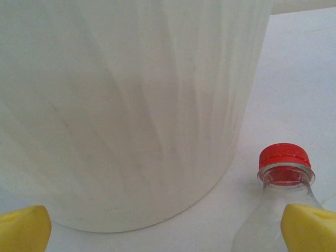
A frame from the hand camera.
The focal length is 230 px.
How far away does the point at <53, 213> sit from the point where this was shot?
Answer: About 14.5 cm.
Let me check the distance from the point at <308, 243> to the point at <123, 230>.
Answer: About 11.6 cm.
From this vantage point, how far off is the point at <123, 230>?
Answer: About 15.8 cm.
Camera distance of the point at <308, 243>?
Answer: About 7.9 cm.
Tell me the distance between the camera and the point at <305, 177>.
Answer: About 13.8 cm.
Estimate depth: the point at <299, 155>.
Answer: About 14.4 cm.
